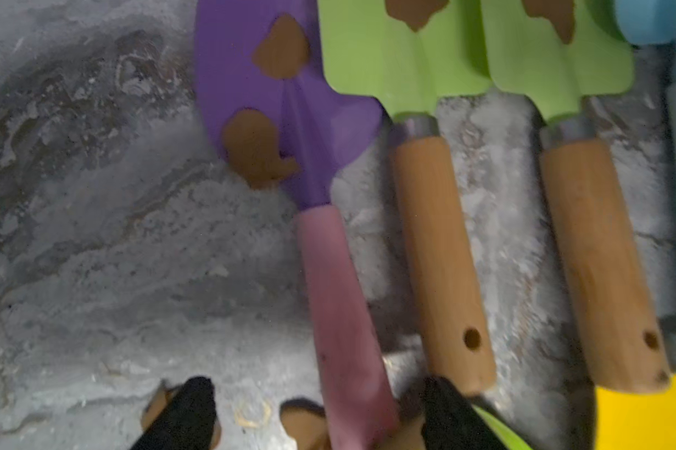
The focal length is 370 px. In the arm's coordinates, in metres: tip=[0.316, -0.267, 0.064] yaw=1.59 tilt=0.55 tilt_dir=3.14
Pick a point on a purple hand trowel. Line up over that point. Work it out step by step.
Purple hand trowel: at (243, 3)
Going straight down, the gripper lands at: (322, 362)
Offset right in the image ≈ -0.030 m
Offset up in the image ≈ 0.121 m
Image right, in the arm's axes = (cos(yaw), sin(yaw)) = (cos(1.59), sin(1.59)) = (-0.019, 1.000)
Image up, in the arm's axes = (-sin(yaw), cos(yaw)) = (-1.000, -0.019)
Move = offset right * image right + offset up * image up = -0.030 * (-0.019, 1.000) + 0.121 * (-1.000, -0.019) = (-0.120, -0.032) m
New position = tip + move = (0.316, -0.267) + (-0.120, -0.032) = (0.196, -0.299) m
Length of the move = sqrt((-0.120)^2 + (-0.032)^2) = 0.124 m
Lined up to begin with (within 0.02 m)? 0.124 >= 0.02, so no
